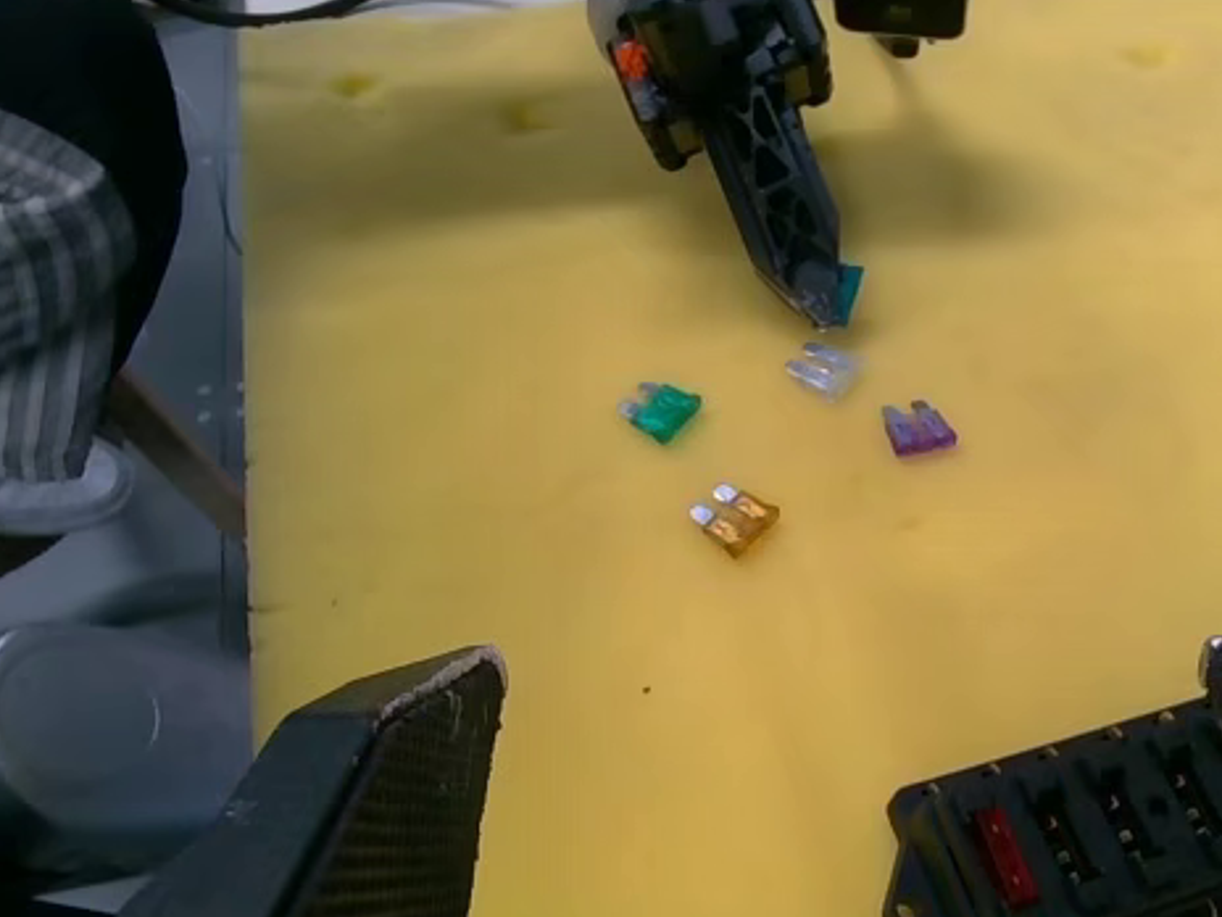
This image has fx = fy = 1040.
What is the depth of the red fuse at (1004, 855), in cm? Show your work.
Real size ≈ 1.9 cm
Endpoints: (985, 811), (1025, 905)
Size in pixels = √((1025 − 985)² + (905 − 811)²) = 102 px
Depth = focal length × real size / size in pixels = 1040 × 1.9 / 102 = 19.4 cm
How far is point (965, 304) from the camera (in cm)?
33.4
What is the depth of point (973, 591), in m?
0.274
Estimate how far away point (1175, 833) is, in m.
0.211
